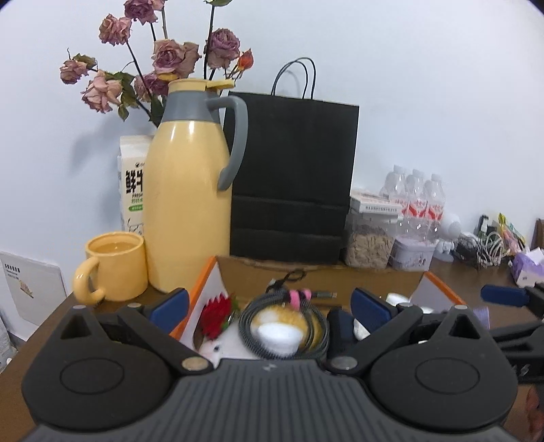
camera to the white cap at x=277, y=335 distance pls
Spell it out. Twenty-two centimetres
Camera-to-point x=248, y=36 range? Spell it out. Forty-seven centimetres
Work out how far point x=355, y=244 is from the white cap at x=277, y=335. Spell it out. Thirty-four centimetres
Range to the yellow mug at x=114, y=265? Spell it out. Thirty centimetres
